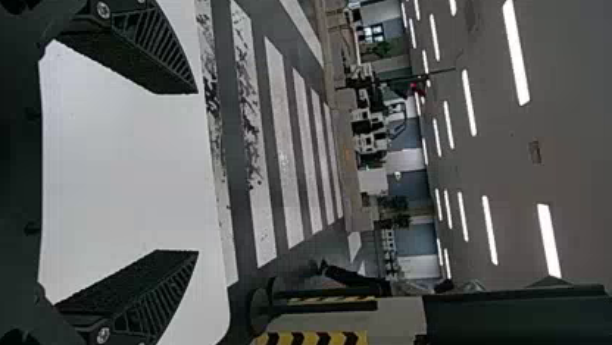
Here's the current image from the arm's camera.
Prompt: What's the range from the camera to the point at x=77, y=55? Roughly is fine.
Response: Somewhere near 0.41 meters.

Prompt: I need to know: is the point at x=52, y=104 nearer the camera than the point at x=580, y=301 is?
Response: Yes.

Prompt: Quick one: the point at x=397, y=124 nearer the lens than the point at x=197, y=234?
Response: No.

